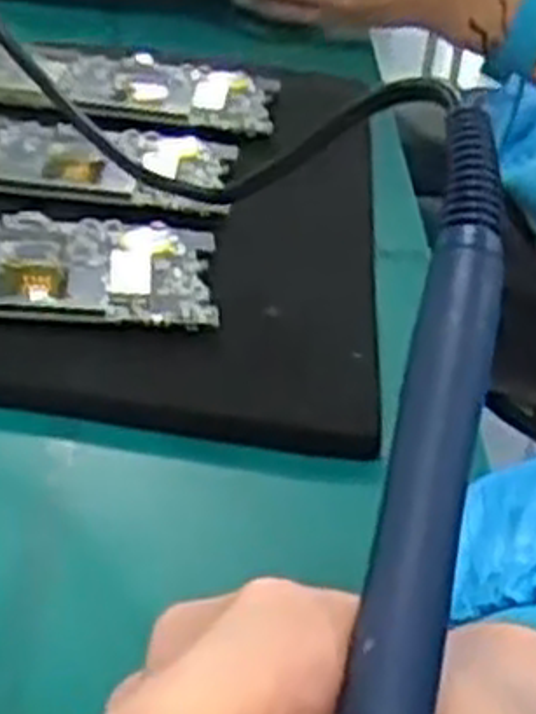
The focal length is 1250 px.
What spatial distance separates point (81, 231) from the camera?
485mm

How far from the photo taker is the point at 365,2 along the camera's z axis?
2.510ft

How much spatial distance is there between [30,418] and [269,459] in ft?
0.26

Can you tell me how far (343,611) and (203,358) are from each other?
234mm

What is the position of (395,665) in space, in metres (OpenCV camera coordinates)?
(0.020, 0.048, 0.193)

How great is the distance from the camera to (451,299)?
220 mm

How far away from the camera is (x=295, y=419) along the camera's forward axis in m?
0.41

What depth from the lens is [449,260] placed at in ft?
0.73

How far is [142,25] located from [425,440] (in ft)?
2.01

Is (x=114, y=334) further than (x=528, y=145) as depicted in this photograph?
No

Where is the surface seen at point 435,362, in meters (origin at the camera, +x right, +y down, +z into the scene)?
(0.029, 0.001, 0.218)

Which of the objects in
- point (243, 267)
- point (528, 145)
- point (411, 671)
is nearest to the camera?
point (411, 671)

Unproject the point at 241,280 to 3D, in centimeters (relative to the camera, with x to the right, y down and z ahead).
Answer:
(-1.0, -2.8, 46.8)

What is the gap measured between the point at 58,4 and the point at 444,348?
61.9 cm

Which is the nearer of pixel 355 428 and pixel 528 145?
pixel 355 428

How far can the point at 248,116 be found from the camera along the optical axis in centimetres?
60.7

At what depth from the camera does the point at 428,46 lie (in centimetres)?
78.6

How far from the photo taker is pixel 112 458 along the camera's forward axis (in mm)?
404

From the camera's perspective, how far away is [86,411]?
16.13 inches

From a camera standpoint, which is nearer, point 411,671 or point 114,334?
point 411,671

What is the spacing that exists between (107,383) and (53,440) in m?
0.03

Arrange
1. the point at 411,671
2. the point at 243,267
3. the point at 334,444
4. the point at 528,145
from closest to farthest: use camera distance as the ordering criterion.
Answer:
the point at 411,671 < the point at 334,444 < the point at 243,267 < the point at 528,145

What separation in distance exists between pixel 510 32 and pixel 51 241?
38.2 cm
